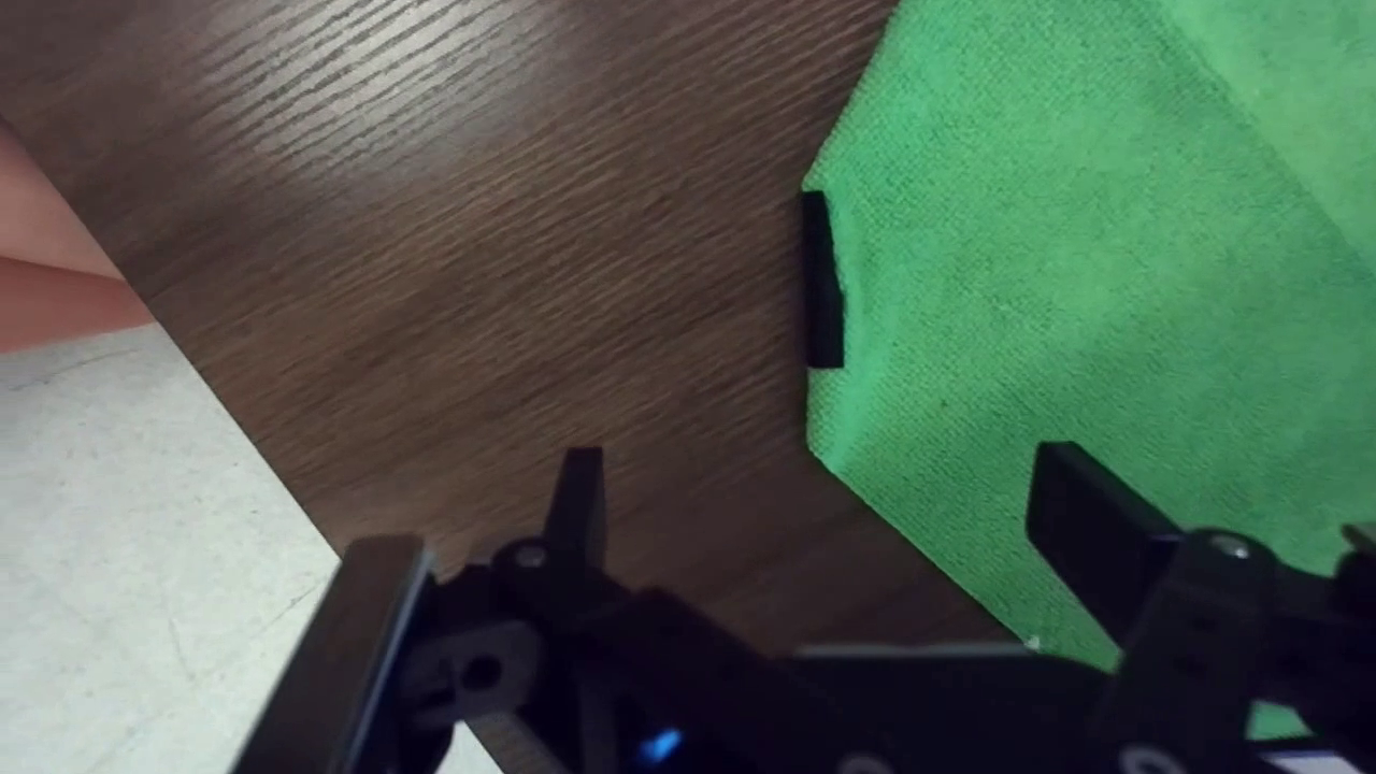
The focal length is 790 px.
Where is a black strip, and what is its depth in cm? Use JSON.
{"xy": [823, 304], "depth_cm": 23.7}
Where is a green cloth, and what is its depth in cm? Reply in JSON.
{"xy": [1091, 173], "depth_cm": 22.9}
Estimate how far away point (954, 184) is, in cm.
22.9
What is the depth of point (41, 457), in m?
0.999
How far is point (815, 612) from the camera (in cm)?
27.0
